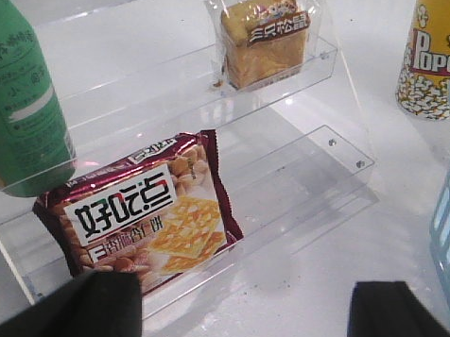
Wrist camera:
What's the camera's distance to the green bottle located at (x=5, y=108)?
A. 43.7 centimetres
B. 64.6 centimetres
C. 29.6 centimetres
C. 29.6 centimetres
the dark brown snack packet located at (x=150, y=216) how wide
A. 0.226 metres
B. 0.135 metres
B. 0.135 metres
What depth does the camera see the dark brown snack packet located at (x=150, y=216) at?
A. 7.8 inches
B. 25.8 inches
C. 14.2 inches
C. 14.2 inches
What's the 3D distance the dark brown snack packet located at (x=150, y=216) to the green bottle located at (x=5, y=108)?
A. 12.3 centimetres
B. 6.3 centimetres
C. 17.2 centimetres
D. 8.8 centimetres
A. 12.3 centimetres
